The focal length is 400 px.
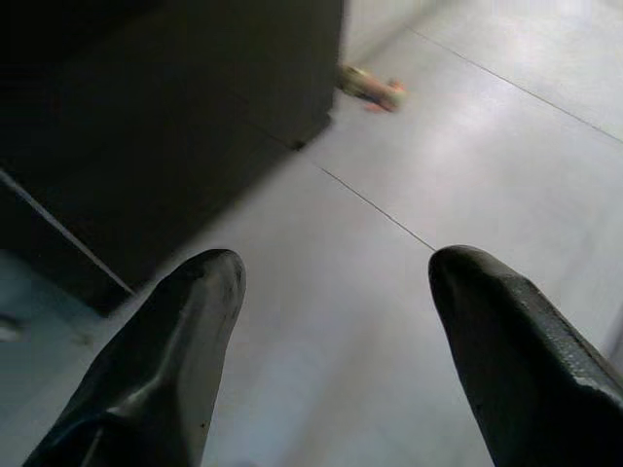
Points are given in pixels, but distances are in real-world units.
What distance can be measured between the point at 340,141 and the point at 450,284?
87.4 cm

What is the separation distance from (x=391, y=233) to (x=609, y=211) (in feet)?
1.60

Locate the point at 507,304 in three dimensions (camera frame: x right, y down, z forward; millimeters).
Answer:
(35, 13, 70)

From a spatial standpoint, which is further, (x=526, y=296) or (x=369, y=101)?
(x=369, y=101)

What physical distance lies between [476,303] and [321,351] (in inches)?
26.62

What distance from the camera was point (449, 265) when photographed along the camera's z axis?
0.09m

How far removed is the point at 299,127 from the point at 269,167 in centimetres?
10.3

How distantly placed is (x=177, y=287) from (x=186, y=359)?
0.056 feet

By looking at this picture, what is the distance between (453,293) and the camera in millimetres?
90

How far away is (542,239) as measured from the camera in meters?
0.82

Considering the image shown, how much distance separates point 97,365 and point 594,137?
117.2 cm

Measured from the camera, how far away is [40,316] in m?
0.78

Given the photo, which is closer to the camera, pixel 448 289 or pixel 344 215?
pixel 448 289

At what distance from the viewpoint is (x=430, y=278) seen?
0.349 ft

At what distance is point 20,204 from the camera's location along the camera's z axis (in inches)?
16.96

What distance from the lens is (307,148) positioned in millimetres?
896

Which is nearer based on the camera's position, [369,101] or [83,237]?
[83,237]

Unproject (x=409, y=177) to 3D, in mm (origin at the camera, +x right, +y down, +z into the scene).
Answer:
(223, -122, 888)

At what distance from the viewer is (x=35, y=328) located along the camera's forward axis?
0.79m

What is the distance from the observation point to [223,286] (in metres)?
0.09

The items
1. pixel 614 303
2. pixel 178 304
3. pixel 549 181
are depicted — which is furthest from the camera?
pixel 549 181

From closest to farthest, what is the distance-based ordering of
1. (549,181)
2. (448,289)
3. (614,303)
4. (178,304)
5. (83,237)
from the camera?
1. (178,304)
2. (448,289)
3. (83,237)
4. (614,303)
5. (549,181)

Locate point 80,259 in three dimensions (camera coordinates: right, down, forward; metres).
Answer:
(-0.358, 0.043, 0.610)
